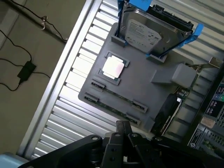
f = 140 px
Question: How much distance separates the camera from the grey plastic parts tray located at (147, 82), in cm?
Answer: Approximately 33.4 cm.

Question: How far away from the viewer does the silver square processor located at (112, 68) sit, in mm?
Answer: Approximately 321 mm.

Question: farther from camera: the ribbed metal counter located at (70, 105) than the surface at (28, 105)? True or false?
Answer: False.

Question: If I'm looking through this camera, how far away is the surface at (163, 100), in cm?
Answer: It's about 33.5 cm away.

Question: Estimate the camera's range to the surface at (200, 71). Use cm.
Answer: Somewhere near 25.4 cm.

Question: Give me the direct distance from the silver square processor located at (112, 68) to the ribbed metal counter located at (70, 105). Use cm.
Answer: About 14.2 cm, straight-line.

